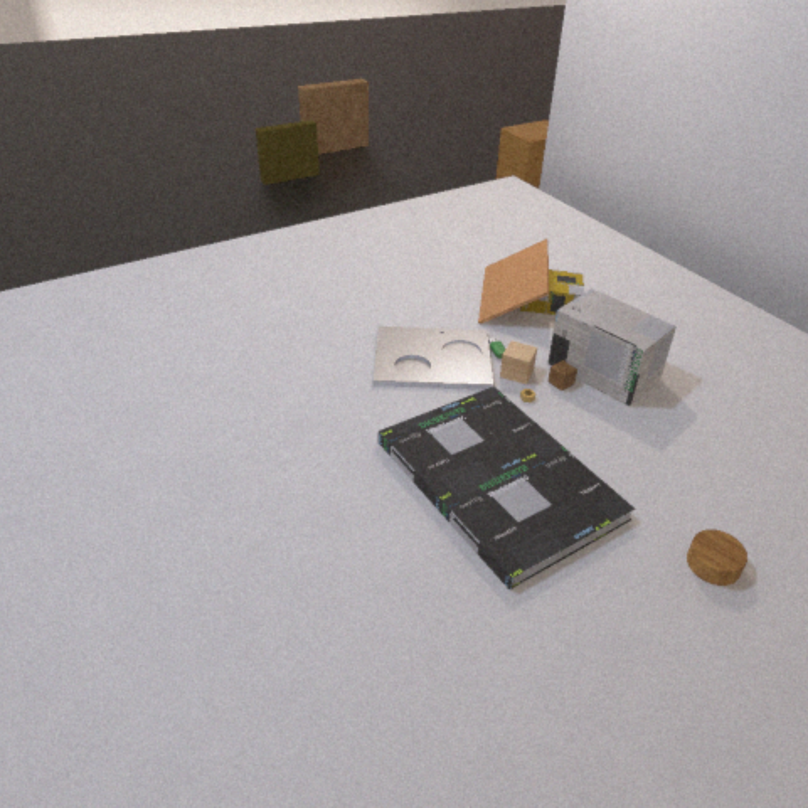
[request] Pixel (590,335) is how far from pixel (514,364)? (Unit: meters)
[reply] 0.096
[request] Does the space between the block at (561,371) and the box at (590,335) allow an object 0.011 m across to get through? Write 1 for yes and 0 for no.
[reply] 0
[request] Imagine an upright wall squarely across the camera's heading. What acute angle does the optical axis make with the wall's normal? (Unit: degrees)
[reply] 39
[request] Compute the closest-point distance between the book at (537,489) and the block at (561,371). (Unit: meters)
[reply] 0.078
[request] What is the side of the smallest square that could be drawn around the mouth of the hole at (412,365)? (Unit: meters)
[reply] 0.045
